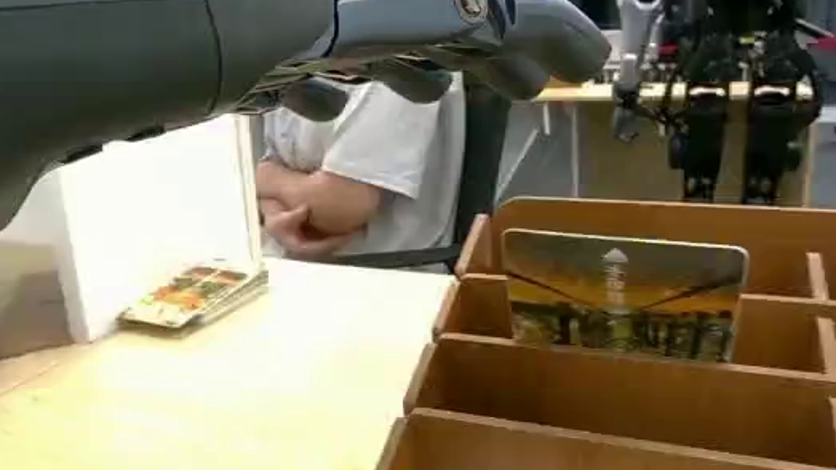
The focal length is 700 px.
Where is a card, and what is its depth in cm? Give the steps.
Pixel: (627, 294)
Endpoints: (508, 286), (738, 305)
Size in pixels = √((738 - 508)² + (305 - 286)²) = 231 px
True size ≈ 5.4 cm
Distance from the camera = focal length × true size / size in pixels = 700 × 5.4 / 231 = 16.4 cm
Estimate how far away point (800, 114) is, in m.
1.94
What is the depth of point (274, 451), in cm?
34.9
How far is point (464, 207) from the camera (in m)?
0.89
